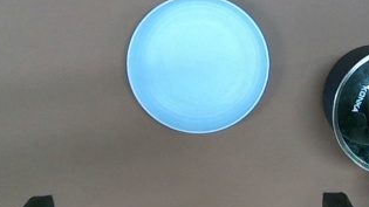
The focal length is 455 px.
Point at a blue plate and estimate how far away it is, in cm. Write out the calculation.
Position in the image: (198, 63)
Edges: (126, 64), (269, 64)
Size in the image = 269 - 126 = 143 px
True size ≈ 20.4 cm
Depth = focal length * true size / size in the image = 455 * 20.4 / 143 = 64.9 cm
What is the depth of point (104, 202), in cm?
68.0
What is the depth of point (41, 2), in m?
0.65
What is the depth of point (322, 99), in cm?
66.6
